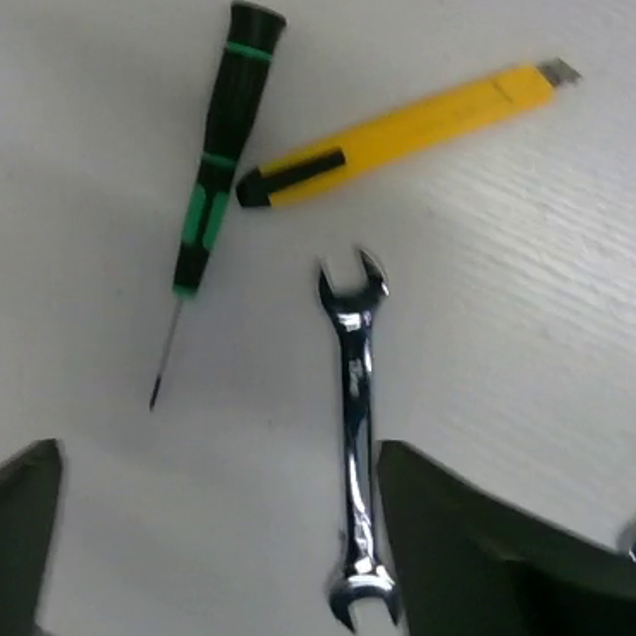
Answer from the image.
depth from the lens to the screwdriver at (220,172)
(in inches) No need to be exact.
9 in or so.

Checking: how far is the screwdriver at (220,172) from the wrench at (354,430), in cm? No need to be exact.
Roughly 10 cm in a straight line.

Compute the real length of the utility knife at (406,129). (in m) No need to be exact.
Around 0.11 m, longest side.

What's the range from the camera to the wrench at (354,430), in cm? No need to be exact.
Roughly 25 cm from the viewpoint.

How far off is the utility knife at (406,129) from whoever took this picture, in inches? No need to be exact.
Depth: 9 in.

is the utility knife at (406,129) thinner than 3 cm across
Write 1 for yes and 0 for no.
1

